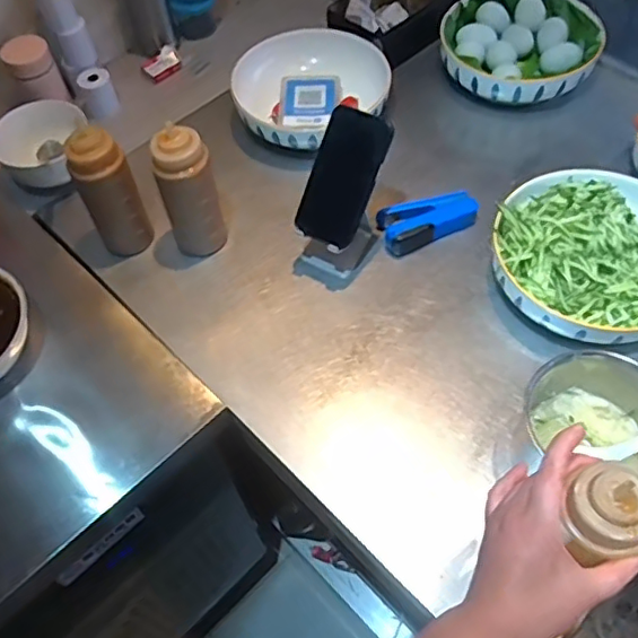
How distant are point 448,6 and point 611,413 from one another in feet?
2.15

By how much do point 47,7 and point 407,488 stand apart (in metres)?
0.81

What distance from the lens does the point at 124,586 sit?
3.019 feet

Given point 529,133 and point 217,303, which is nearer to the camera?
point 217,303

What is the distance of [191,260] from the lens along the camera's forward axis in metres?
0.81

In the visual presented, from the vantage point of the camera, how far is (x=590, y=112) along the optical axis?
0.96m

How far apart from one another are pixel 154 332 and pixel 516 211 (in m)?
0.46

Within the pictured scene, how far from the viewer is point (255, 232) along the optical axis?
831mm

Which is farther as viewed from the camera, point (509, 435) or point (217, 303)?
point (217, 303)

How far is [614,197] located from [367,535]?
49.6 centimetres

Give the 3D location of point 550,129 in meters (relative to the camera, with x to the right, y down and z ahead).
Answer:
(0.347, -0.284, 0.968)

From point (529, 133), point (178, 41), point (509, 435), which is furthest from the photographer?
point (178, 41)

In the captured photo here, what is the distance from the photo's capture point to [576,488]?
43.4 cm

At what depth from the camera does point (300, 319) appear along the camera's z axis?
29.85 inches

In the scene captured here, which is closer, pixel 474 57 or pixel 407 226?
pixel 407 226

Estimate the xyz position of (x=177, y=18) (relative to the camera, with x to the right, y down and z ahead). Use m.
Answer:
(-0.231, -0.491, 1.046)

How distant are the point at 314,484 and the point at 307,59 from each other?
620mm

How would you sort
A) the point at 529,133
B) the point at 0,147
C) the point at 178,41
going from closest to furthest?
the point at 0,147
the point at 529,133
the point at 178,41

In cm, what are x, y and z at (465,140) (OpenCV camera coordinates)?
(22.4, -27.2, 98.3)

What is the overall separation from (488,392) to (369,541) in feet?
0.69

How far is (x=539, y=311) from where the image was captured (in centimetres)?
68.7

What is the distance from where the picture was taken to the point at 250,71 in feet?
3.08

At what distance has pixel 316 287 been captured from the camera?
2.557 ft
